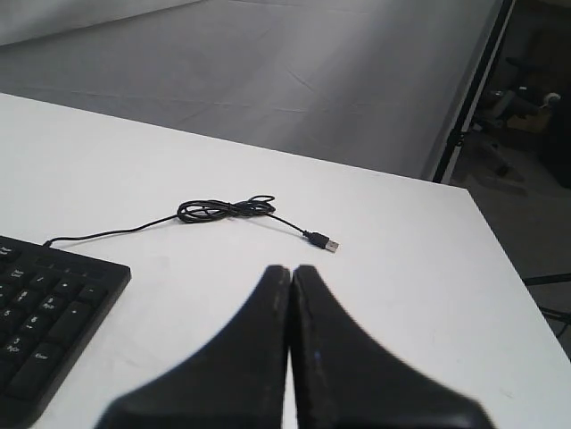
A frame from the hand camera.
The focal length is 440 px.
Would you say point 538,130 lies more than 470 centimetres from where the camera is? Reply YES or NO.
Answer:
NO
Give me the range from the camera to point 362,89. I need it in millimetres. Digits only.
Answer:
1016
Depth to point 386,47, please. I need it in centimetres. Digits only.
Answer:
96.8
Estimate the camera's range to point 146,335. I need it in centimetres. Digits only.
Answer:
34.0
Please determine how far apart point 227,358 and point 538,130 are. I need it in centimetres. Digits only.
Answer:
301.9
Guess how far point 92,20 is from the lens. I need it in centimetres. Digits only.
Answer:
97.0
